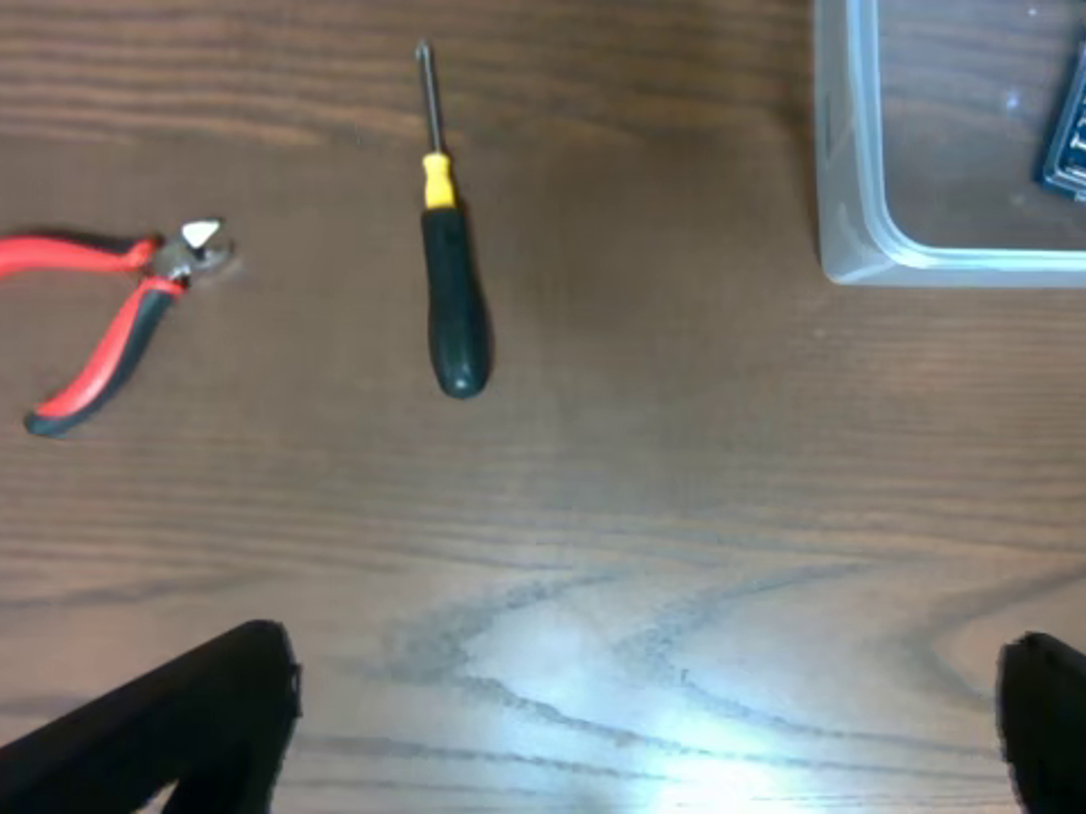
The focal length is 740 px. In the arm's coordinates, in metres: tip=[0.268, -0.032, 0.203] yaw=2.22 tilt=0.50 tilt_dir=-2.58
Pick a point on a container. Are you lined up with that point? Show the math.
Container: at (944, 71)
Going straight down, the gripper lands at: (621, 511)
Offset right in the image ≈ 0.139 m
Offset up in the image ≈ 0.192 m
Image right, in the arm's axes = (cos(yaw), sin(yaw)) = (cos(2.22), sin(2.22)) = (-0.605, 0.797)
Image up, in the arm's axes = (-sin(yaw), cos(yaw)) = (-0.797, -0.605)
Move = offset right * image right + offset up * image up = 0.139 * (-0.605, 0.797) + 0.192 * (-0.797, -0.605) = (-0.237, -0.005) m
Target = tip + move = (0.268, -0.032) + (-0.237, -0.005) = (0.031, -0.037) m
Distance to move = sqrt((-0.237)^2 + (-0.005)^2) = 0.237 m
Lined up (within 0.02 m)? 0.237 >= 0.02, so no
